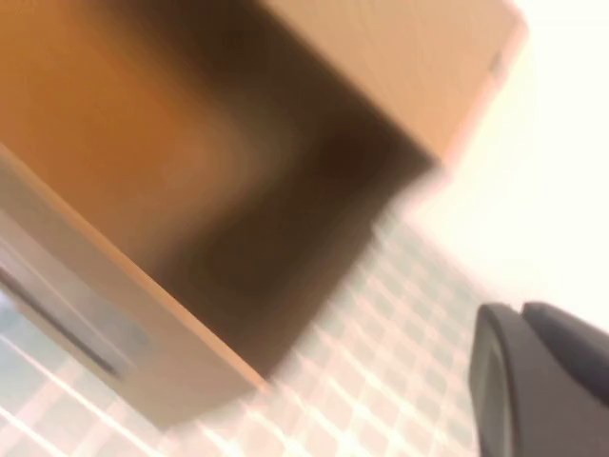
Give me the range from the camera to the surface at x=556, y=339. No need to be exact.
10 cm

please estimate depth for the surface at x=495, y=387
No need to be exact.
8 cm

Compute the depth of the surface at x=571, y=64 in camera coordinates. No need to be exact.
59 cm

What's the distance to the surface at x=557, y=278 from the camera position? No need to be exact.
75 cm

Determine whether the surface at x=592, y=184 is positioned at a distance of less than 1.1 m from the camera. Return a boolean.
true

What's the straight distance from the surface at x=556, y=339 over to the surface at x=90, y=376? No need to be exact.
41 cm

